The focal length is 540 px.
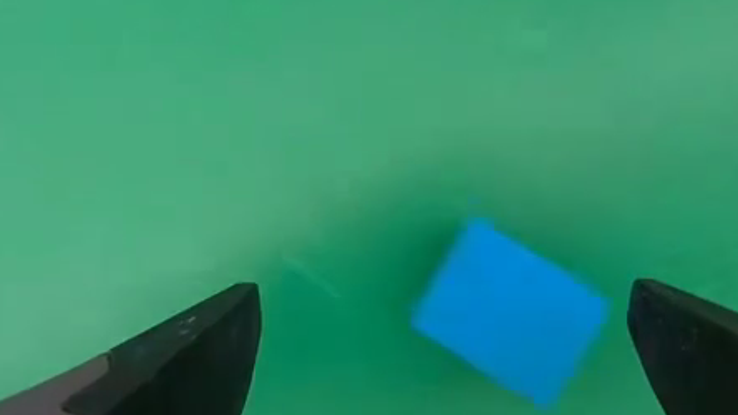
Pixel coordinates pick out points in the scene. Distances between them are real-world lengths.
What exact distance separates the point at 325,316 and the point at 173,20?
0.089 metres

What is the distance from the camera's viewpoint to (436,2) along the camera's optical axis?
0.480ft

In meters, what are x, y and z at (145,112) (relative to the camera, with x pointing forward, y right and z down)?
(0.147, -0.060, -0.026)

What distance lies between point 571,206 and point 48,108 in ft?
0.470

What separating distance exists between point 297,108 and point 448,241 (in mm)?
54

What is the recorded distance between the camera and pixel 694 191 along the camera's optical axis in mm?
144

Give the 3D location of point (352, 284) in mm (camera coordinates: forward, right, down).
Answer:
(145, -4, 21)

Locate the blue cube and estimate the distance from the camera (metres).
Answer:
(509,311), 0.104 metres

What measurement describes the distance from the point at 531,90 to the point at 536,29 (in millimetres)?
17

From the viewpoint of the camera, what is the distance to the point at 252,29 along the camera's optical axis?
147 millimetres

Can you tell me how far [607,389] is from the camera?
0.143 m

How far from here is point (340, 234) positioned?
0.145 meters

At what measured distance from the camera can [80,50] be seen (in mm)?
147

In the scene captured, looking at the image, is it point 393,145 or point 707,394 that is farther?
point 393,145

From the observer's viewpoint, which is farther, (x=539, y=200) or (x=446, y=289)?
(x=539, y=200)

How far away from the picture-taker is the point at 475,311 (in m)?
0.104

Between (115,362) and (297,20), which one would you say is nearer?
(115,362)

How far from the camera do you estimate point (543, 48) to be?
5.73 inches
